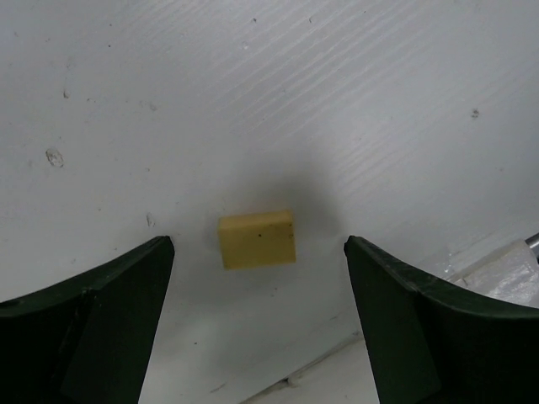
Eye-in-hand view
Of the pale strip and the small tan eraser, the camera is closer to the small tan eraser.
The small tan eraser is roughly 32 millimetres across.
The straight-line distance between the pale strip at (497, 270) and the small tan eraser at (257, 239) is 124 millimetres.
